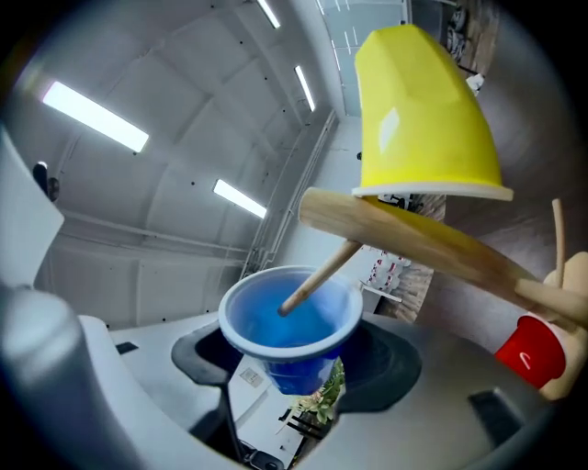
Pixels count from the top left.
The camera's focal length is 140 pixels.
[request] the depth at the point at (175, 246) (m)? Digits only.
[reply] 1.93
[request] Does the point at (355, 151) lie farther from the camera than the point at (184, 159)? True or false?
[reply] True.
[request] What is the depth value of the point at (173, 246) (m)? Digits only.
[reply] 1.89
